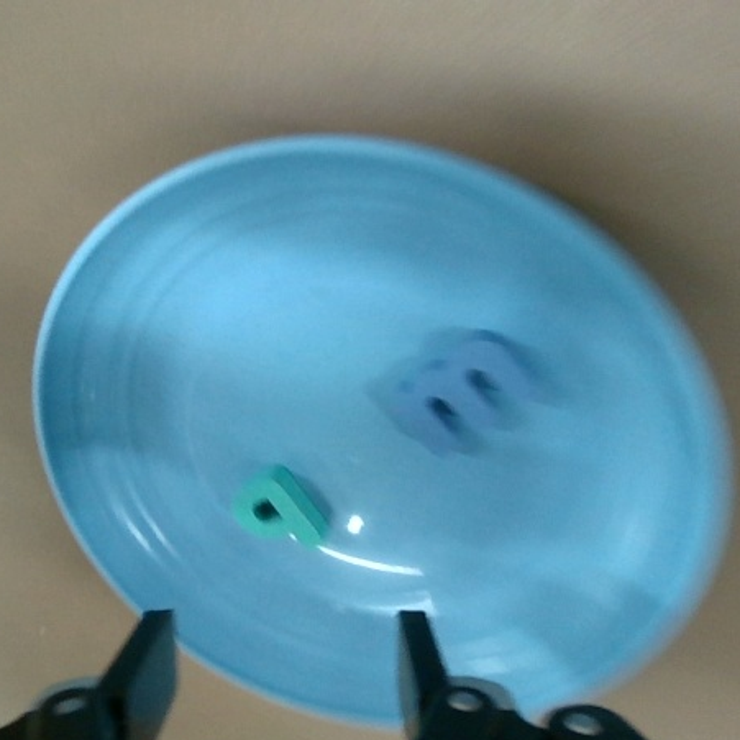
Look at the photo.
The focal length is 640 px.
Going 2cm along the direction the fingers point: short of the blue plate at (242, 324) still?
yes

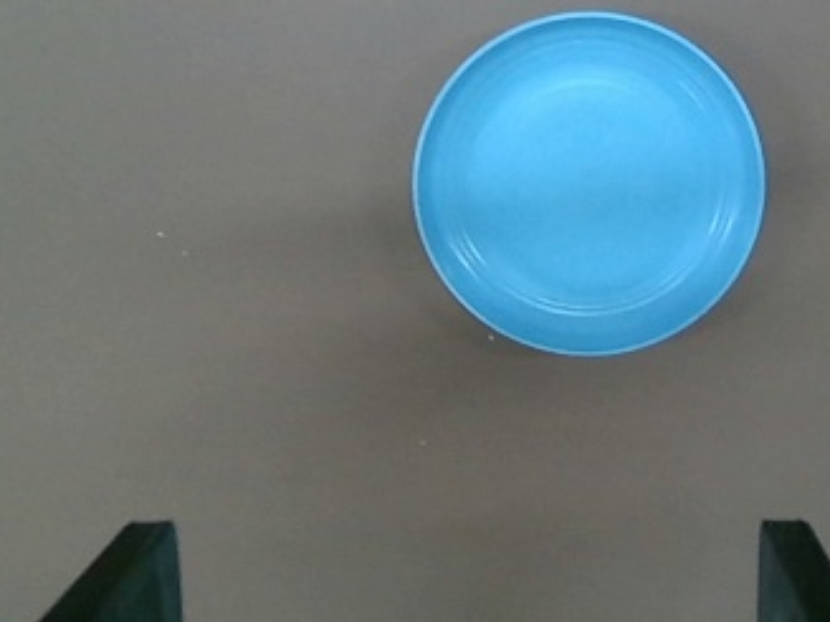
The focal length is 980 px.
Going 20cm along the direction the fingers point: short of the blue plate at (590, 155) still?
yes

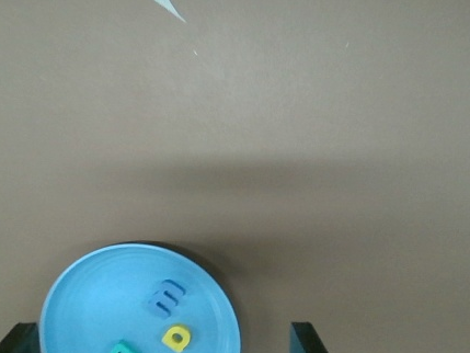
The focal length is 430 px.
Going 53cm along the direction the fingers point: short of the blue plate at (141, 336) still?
no

